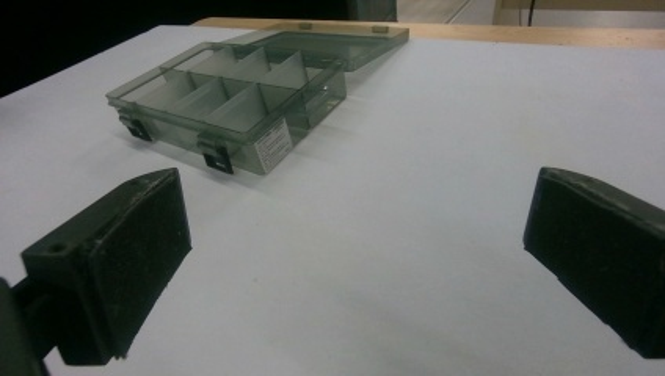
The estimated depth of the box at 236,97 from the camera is 10.8 inches.
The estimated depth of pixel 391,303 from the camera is 6.7 inches.
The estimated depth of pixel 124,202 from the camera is 2.7 inches.
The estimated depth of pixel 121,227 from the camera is 2.5 inches.
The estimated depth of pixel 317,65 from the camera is 12.9 inches.
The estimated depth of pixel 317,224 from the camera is 8.5 inches.
